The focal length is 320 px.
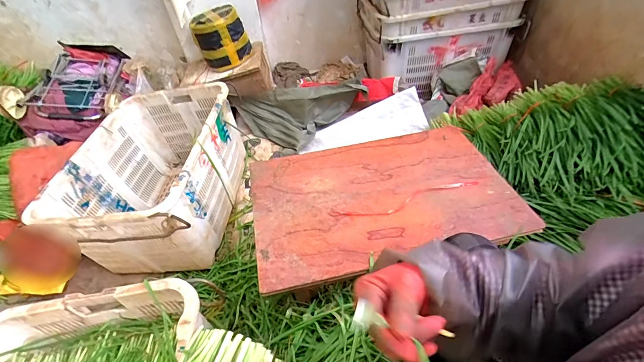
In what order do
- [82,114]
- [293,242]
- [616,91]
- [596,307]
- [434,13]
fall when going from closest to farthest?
[596,307], [293,242], [616,91], [434,13], [82,114]

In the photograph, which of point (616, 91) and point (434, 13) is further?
point (434, 13)

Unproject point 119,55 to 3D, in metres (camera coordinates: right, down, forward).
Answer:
(-1.127, -0.698, 1.805)

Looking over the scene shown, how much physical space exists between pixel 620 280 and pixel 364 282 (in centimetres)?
23.3

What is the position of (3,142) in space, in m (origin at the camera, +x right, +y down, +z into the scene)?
(-1.572, -0.190, 1.602)

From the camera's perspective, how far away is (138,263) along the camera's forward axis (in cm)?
105.9

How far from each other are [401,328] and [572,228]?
0.831 metres

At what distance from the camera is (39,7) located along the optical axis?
68.20 inches

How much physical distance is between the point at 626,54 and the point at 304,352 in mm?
1340

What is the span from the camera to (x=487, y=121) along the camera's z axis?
127.0 centimetres

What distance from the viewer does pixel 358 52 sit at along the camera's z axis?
2125 mm

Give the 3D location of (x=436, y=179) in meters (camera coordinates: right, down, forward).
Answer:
(0.276, -0.003, 0.783)

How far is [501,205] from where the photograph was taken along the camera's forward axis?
718 mm

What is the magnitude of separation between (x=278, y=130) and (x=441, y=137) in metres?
0.845

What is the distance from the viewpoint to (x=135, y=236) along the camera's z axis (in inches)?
36.07

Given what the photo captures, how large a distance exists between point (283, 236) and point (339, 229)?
0.120m

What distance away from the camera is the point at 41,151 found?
1.414 metres

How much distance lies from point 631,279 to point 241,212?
112.0 centimetres

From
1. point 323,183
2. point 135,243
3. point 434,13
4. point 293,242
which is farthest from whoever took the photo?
point 434,13

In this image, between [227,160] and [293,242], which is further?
[227,160]

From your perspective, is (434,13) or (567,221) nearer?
(567,221)

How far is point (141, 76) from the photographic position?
170.8cm

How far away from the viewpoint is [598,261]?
0.309 metres
